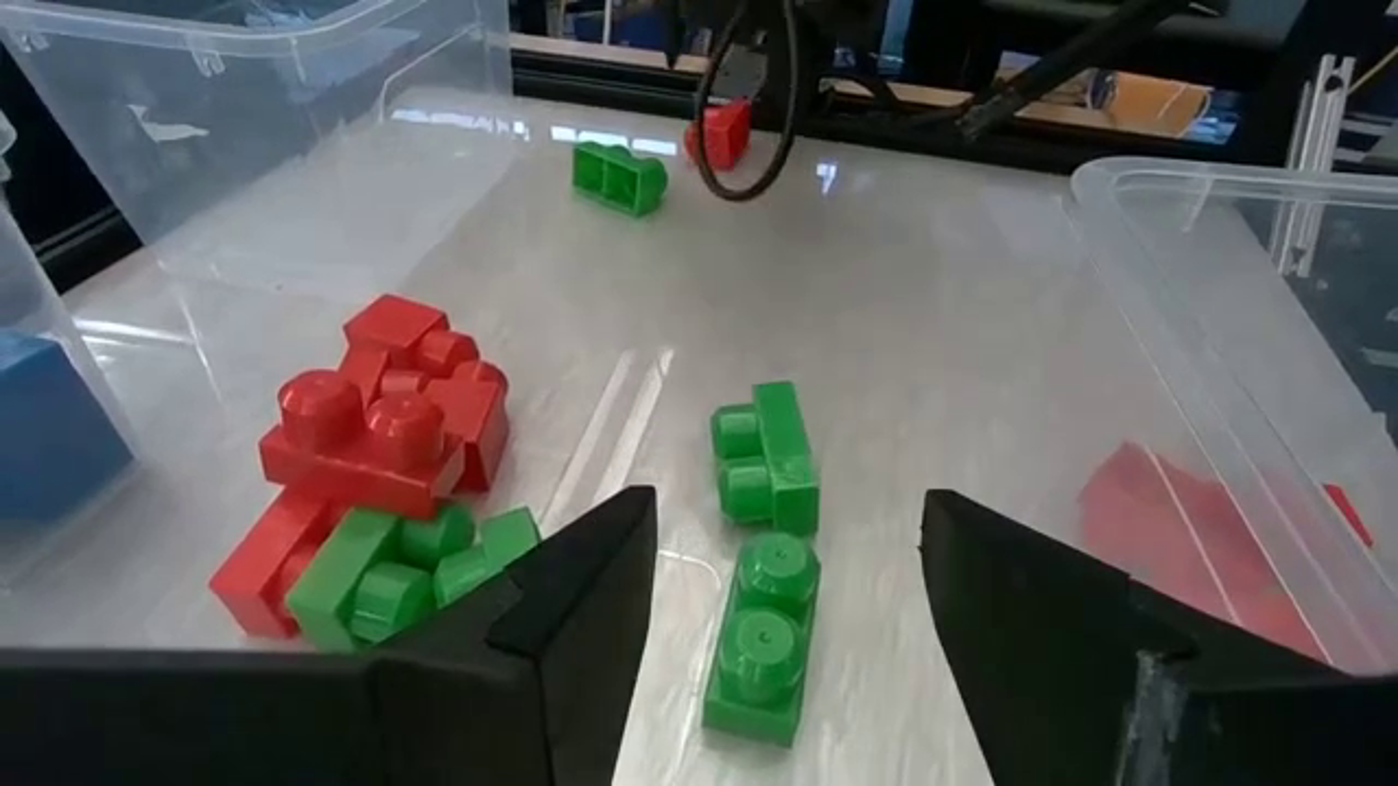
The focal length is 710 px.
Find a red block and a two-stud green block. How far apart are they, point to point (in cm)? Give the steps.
Red block: pixel (258, 570), depth ≈ 24.4 cm
Two-stud green block: pixel (769, 481), depth ≈ 28.9 cm
Offset in the image plane ≈ 18.4 cm
Depth offset = 28.9 - 24.4 = 4.5 cm
Straight-line distance = √(offset in the image plane² + depth offset²) = √(18.4² + 4.5²) = 18.9 cm
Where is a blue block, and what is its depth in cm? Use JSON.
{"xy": [66, 455], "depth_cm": 28.1}
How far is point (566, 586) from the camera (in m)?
0.072
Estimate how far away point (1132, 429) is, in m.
0.361
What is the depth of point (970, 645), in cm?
8.7
